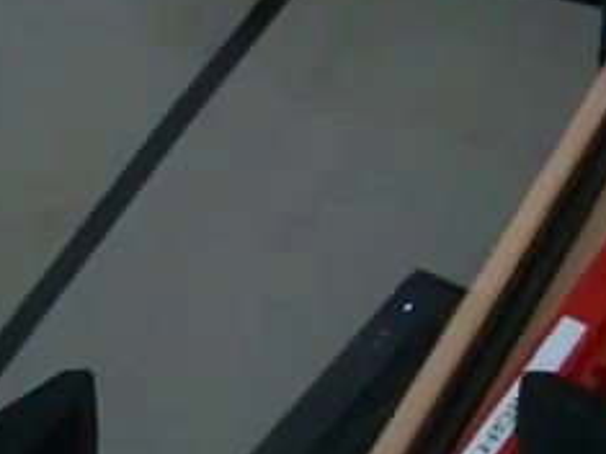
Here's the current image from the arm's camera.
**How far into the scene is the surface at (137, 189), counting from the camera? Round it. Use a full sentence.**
The surface at (137, 189) lies at roughly 1.8 meters from the camera.

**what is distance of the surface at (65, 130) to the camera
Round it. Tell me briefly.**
The depth of the surface at (65, 130) is 1.9 meters.

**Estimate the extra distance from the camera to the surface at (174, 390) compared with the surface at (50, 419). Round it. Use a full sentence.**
Behind the surface at (50, 419), at a greater camera distance, sits the surface at (174, 390), by 1.4 meters.

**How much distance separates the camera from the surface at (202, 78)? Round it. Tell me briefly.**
The surface at (202, 78) is at a depth of 1.9 meters.

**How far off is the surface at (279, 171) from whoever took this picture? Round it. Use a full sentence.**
From the lens, the surface at (279, 171) is about 1.7 meters away.

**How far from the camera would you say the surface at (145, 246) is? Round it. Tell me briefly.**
The depth at the surface at (145, 246) is 1.7 meters.

